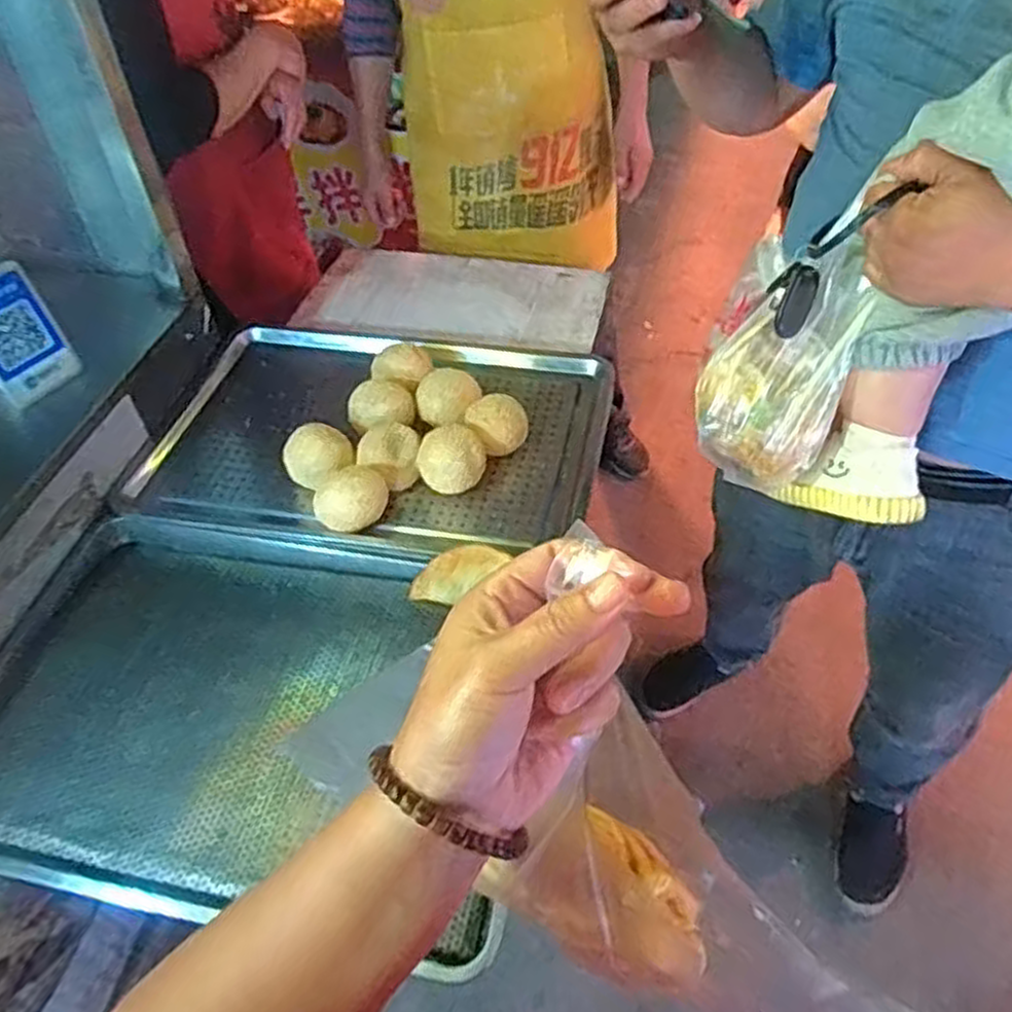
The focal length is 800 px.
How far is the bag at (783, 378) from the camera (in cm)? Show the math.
Edges: (849, 240), (768, 489)
Actual size ≈ 22.5 cm
Size in the image = √((849 - 768)² + (489 - 240)²) = 262 px
Depth = focal length × actual size / size in the image = 800 × 22.5 / 262 = 68.7 cm
